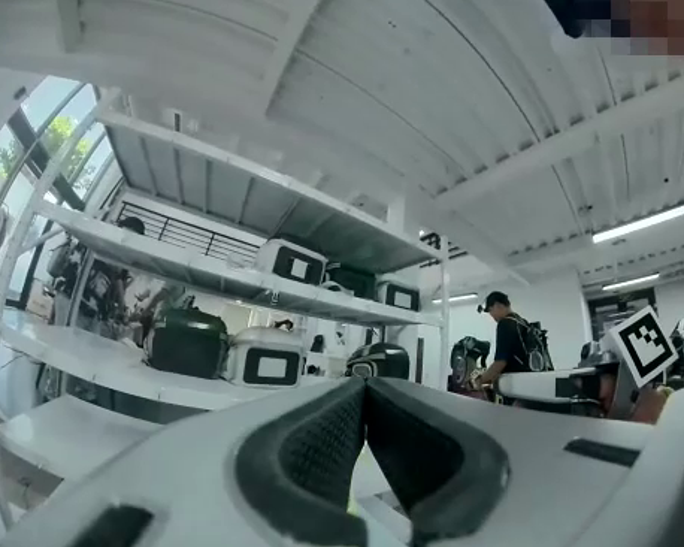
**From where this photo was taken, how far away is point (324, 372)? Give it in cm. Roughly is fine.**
363 cm.

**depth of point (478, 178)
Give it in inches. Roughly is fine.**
72 in.

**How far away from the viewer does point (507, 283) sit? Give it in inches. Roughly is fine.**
161 in.

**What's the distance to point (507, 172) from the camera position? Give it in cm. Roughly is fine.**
159 cm.

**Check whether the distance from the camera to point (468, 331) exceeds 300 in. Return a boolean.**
False

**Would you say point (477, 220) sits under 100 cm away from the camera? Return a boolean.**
False

